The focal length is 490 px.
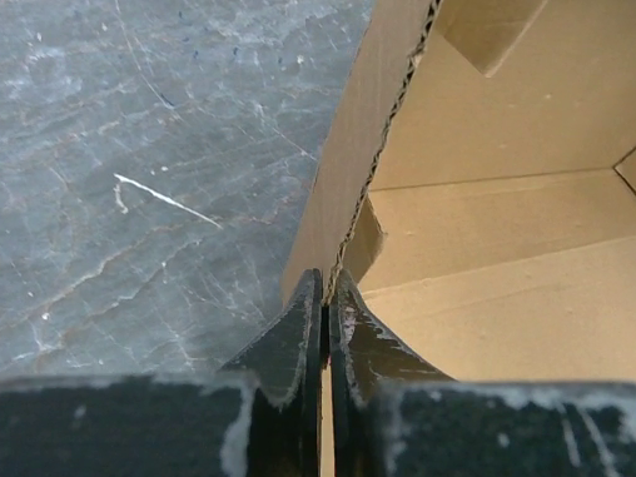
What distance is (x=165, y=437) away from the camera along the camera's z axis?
0.033m

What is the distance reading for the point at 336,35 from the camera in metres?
0.366

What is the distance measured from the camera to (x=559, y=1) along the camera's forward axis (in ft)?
0.656

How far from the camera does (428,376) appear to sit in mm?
74

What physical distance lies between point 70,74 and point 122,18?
0.056 meters

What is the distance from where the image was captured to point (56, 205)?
0.272 meters

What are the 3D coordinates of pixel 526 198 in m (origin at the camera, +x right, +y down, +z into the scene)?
(0.139, -0.027, 0.320)

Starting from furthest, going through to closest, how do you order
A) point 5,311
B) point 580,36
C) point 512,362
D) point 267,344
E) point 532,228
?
point 532,228
point 512,362
point 5,311
point 580,36
point 267,344

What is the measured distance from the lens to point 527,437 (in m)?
0.032

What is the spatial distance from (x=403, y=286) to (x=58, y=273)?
0.613 feet

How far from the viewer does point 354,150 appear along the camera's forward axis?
125 mm

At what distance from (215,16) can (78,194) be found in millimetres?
162

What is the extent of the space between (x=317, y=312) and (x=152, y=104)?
0.245 m

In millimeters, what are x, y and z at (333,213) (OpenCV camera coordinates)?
(5, -7, 141)

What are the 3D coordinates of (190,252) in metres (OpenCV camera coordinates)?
(-0.072, 0.008, 0.282)

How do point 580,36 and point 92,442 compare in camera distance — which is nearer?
point 92,442

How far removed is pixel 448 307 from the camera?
0.926 ft

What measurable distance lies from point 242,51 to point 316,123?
74 mm

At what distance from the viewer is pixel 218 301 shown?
0.907 ft

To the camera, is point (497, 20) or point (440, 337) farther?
point (440, 337)

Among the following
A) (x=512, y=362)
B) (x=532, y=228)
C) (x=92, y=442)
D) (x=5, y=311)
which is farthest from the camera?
(x=532, y=228)

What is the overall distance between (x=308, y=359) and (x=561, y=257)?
0.281 meters

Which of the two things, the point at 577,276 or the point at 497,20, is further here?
the point at 577,276
